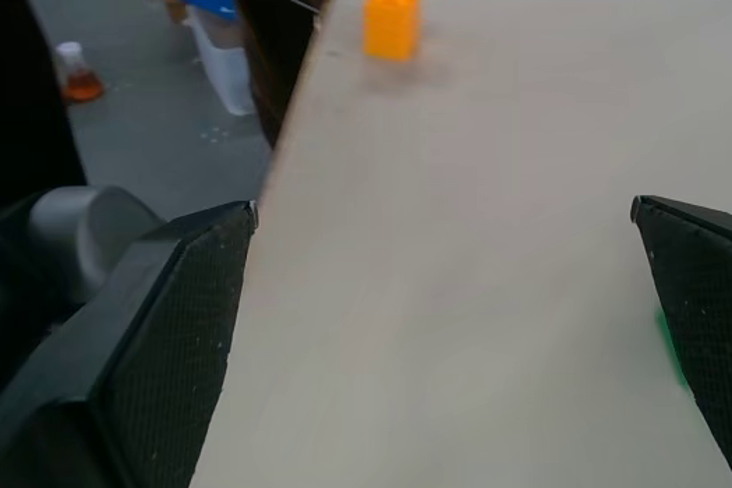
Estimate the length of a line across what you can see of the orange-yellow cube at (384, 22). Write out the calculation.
Actual size ~ 3.7 cm
Opposite edges: (364, 22), (418, 22)
Size in the image = 418 - 364 = 54 px
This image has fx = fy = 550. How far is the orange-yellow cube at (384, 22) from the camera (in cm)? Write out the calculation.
Distance from the camera = focal length * actual size / size in the image = 550 * 3.7 / 54 = 37.7 cm
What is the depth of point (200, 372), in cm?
7.5
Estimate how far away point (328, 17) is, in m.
0.43
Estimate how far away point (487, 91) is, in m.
0.35
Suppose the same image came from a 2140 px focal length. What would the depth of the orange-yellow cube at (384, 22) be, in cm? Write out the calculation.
Distance from the camera = focal length * actual size / size in the image = 2140 * 3.7 / 54 = 146.6 cm
